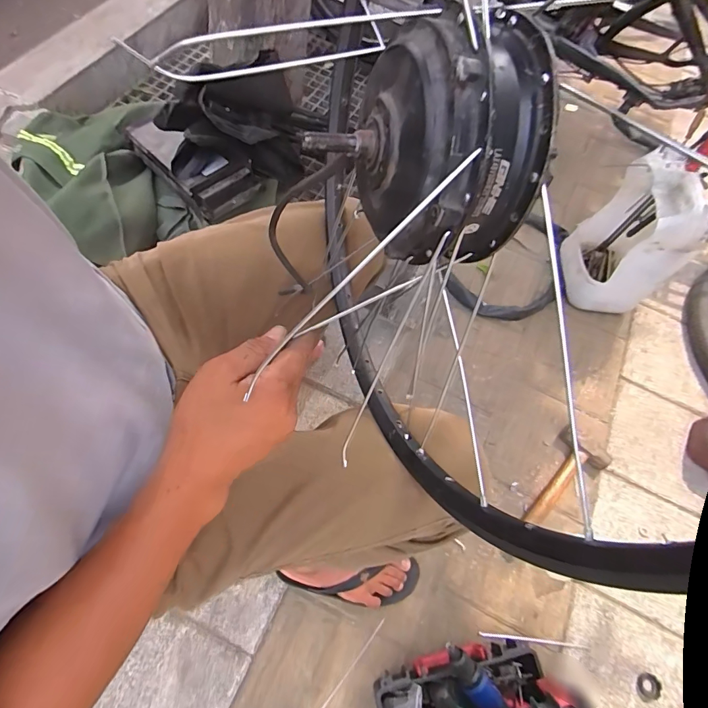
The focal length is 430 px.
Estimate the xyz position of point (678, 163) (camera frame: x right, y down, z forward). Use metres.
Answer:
(0.656, -0.385, 0.893)

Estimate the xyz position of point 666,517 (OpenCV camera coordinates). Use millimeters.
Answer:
(647, 340, 899)

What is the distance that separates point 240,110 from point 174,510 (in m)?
0.805

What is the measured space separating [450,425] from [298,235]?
313mm

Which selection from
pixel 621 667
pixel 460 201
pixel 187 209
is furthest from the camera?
pixel 187 209

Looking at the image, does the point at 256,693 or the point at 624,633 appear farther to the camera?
the point at 624,633

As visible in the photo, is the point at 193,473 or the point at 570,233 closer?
the point at 193,473

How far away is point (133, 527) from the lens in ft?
0.984

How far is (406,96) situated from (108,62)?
1.493 m

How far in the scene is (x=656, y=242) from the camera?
88.9 cm

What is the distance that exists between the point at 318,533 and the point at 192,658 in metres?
0.516

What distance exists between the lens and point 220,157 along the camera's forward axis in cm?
91.1

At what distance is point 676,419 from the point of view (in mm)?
1000

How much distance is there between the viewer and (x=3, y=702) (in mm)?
251

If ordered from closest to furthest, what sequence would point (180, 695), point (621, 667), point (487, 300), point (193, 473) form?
point (193, 473), point (180, 695), point (621, 667), point (487, 300)

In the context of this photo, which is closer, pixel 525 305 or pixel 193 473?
pixel 193 473

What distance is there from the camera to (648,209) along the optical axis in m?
1.032

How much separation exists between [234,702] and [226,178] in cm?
97.8

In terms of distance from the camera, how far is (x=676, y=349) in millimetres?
1081

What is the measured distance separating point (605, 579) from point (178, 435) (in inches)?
11.21

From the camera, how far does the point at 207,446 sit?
1.030 ft

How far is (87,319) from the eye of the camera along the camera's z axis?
0.290 metres

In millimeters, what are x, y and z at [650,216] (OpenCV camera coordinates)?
(704, -327, 1044)
